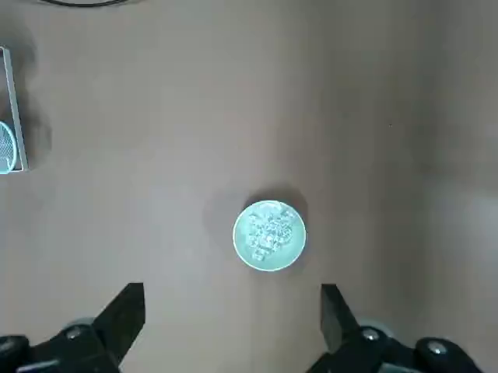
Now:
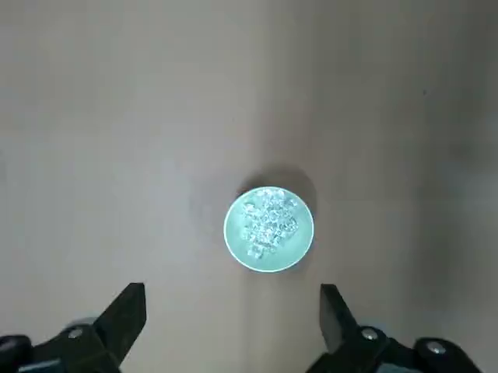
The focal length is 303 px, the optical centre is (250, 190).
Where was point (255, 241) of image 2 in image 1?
[258, 246]
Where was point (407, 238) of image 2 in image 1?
[384, 244]
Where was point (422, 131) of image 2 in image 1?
[391, 155]
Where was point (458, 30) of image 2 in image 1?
[414, 78]
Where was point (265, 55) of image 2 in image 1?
[265, 97]
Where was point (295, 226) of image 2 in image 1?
[290, 233]
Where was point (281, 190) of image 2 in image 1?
[279, 203]
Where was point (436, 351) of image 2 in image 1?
on the gripper
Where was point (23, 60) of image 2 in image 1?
[76, 102]
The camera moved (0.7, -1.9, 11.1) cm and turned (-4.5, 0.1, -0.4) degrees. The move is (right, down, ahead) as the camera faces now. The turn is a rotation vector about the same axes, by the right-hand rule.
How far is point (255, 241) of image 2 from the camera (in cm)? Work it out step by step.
Match in image 1: (258, 246)
Lens distortion: small
Without the rotation = (258, 246) rotated by (4.5, -0.1, 0.4) degrees = (257, 222)
Parallax in y = 222 − 241 = -19 px
Pixels from centre = 222 − 190 = 32 px
Depth = (focal length × move down − pixels from centre × move ahead) ÷ parallax = (303 × (-1.9) − 32 × 11.1) ÷ (-19) = (-575.7 − 355.2) ÷ (-19) = -930.9 ÷ (-19) = 49.0 cm
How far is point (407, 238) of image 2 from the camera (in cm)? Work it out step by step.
Match in image 1: (384, 244)
Lens distortion: small
Without the rotation = (384, 244) rotated by (4.5, -0.1, 0.4) degrees = (382, 221)
Parallax in x = 382 − 407 = -25 px
Pixels from centre = 382 − 250 = 132 px
Depth = (focal length × move right − pixels from centre × move ahead) ÷ parallax = (303 × 0.7 − 132 × 11.1) ÷ (-25) = (212.1 − 1465.2) ÷ (-25) = -1253.1 ÷ (-25) = 50.1 cm
